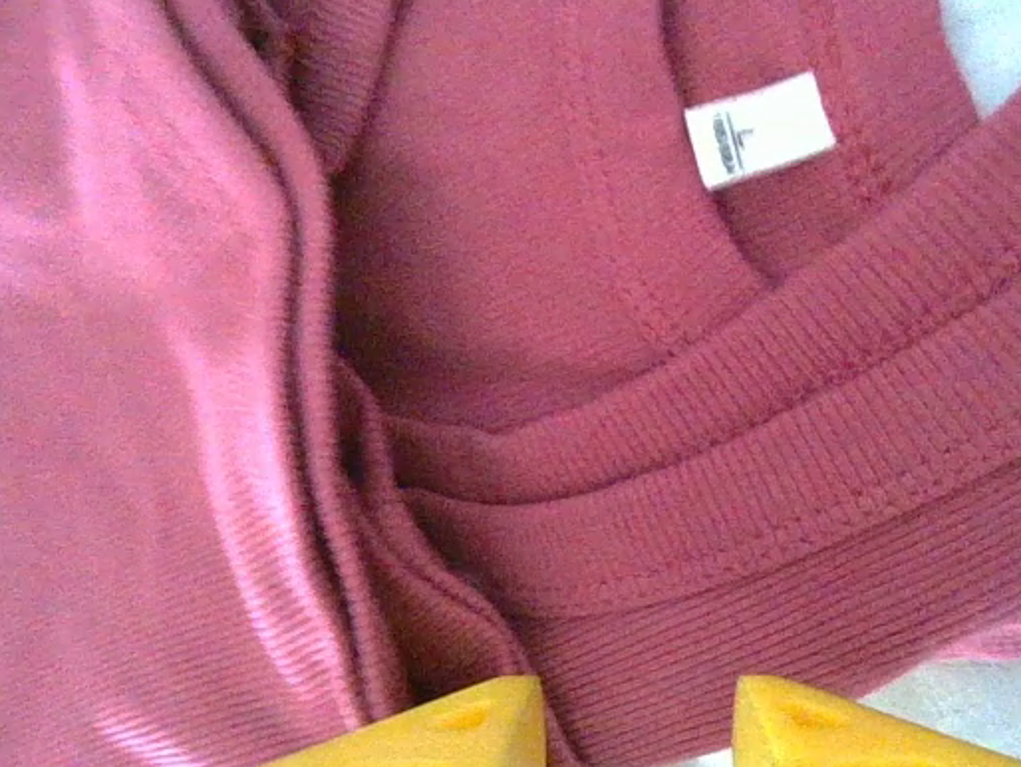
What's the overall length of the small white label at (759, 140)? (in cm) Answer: Roughly 1.9 cm.
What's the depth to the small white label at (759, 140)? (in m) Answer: It's 0.113 m away.
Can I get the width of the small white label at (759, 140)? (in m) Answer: I'd put it at 0.012 m.
